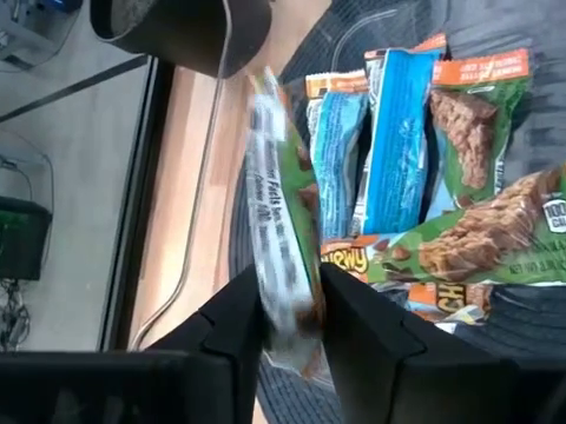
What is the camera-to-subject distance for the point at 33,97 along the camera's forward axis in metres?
2.961

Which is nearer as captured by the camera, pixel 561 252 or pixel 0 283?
pixel 561 252

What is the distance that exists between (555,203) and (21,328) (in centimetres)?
298.9

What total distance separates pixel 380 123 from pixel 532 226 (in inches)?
3.32

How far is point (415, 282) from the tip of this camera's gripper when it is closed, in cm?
7.9

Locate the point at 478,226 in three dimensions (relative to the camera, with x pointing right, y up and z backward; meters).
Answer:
(0.073, -0.006, -0.149)

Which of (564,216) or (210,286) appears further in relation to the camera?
(210,286)

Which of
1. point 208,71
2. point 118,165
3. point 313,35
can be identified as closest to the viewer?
point 313,35

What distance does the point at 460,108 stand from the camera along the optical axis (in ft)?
0.593

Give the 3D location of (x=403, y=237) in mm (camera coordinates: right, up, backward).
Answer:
(50, -11, -164)

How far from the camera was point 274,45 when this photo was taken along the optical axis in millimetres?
292

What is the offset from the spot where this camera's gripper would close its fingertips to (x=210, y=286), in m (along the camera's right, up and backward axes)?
(-0.058, -0.036, -0.175)

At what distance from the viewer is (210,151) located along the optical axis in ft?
1.032

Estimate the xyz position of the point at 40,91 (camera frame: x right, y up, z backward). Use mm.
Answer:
(-1928, 963, -2899)

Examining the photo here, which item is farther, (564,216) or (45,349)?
(45,349)

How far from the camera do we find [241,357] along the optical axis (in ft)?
0.200

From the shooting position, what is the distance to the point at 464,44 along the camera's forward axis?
208 mm

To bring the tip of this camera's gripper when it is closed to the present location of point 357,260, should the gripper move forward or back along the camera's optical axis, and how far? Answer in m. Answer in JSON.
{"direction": "forward", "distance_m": 0.067}

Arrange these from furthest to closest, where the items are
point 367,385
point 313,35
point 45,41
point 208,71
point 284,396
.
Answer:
point 45,41
point 208,71
point 313,35
point 284,396
point 367,385

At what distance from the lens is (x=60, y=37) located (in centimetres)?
286.5

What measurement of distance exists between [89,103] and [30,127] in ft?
3.049

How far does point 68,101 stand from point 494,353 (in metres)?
2.989

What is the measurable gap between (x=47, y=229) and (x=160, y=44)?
2584mm

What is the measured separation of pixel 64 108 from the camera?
8.468 ft

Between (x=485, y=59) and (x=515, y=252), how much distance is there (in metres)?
0.094

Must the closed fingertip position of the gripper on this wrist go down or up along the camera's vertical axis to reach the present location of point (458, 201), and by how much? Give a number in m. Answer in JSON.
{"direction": "up", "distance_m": 0.024}

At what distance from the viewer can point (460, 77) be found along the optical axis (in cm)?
18.7
